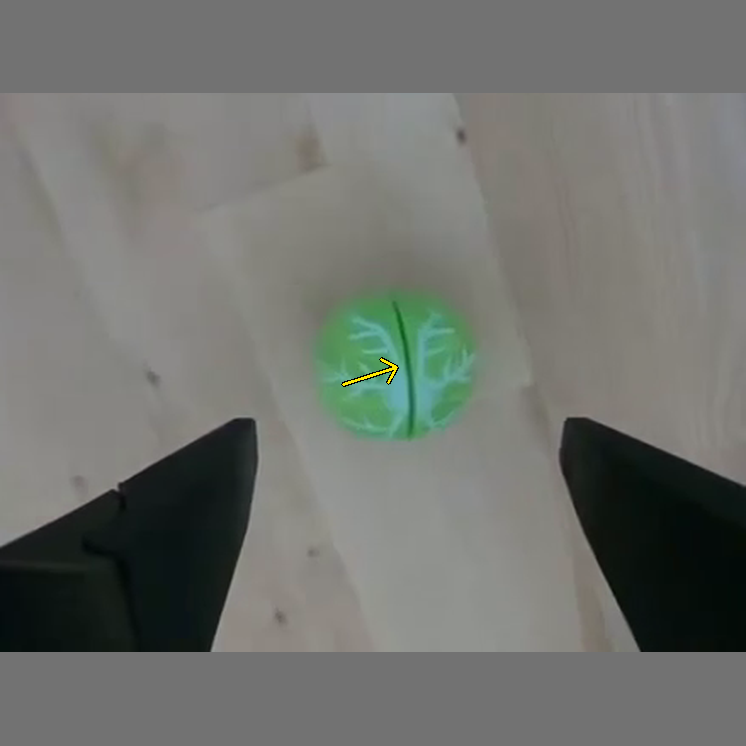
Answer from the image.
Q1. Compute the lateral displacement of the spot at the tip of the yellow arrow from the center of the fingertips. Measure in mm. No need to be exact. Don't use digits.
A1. Left by one millimetre

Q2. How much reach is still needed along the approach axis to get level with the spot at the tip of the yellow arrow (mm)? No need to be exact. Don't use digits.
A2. Fifty-two millimetres

